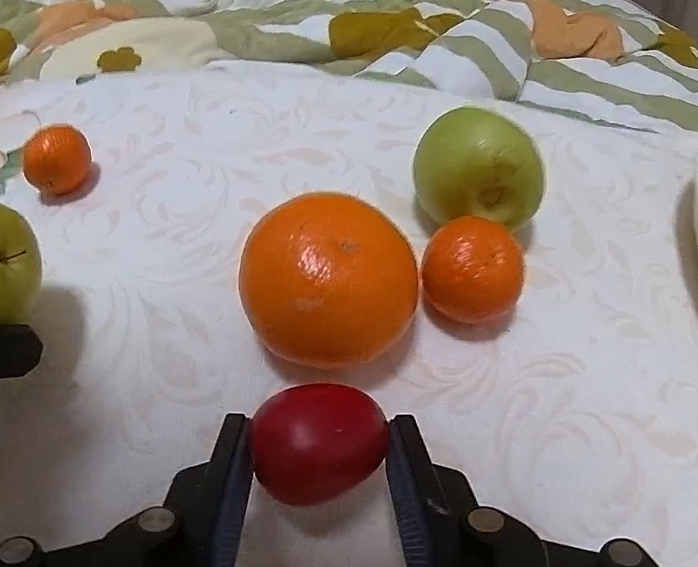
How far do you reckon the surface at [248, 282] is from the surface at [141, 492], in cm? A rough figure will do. 8 centimetres
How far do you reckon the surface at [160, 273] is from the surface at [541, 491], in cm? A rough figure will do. 16 centimetres
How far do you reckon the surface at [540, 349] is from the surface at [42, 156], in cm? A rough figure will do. 23 centimetres
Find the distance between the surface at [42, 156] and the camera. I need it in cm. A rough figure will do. 18 centimetres
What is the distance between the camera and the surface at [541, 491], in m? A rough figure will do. 0.14 metres
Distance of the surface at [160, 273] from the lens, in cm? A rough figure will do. 18 centimetres
